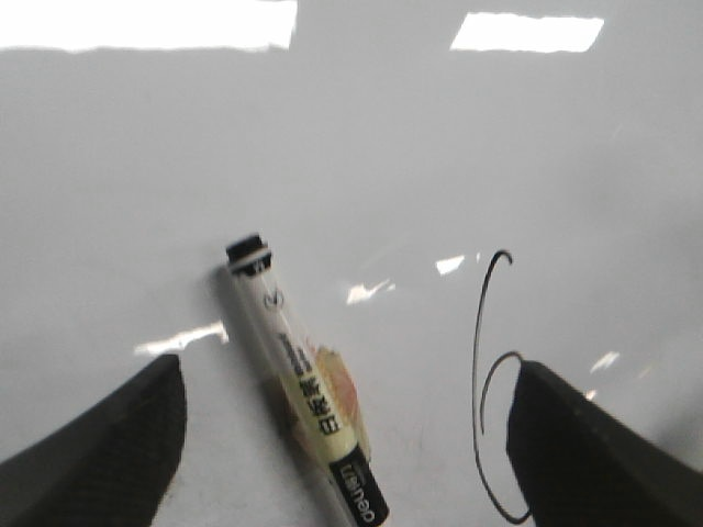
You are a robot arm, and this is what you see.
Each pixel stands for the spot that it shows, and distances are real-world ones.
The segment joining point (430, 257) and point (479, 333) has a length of 46 mm.
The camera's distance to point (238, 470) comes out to 198 mm.
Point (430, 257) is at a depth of 251 mm.
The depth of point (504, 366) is 269 mm.
